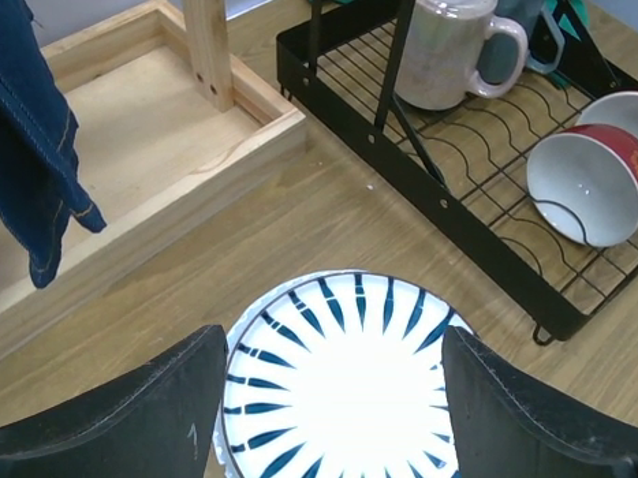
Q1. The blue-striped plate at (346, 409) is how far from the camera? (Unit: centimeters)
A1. 38.3

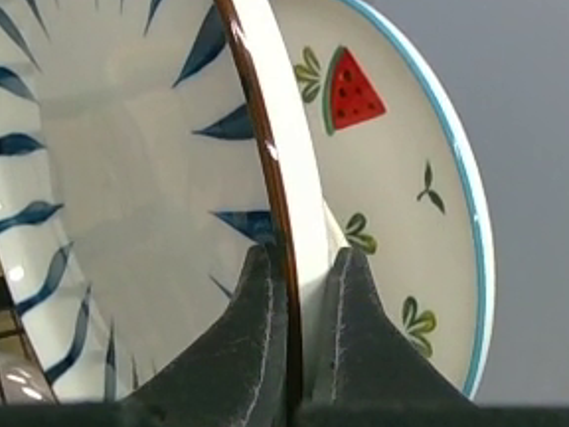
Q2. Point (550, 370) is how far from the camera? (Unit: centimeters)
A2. 59.2

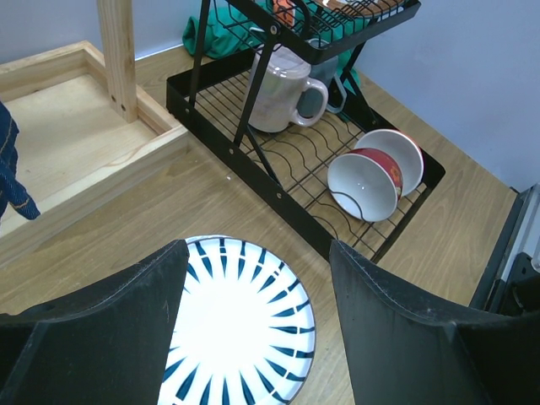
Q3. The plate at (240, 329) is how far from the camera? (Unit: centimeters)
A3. 36.4

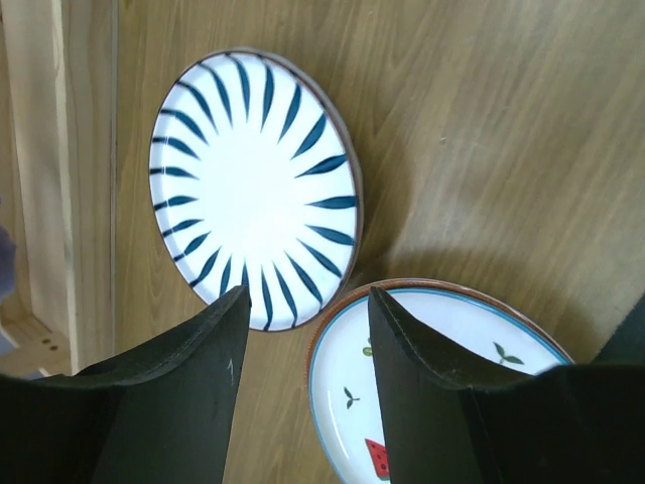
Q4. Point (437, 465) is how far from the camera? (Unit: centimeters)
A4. 6.6

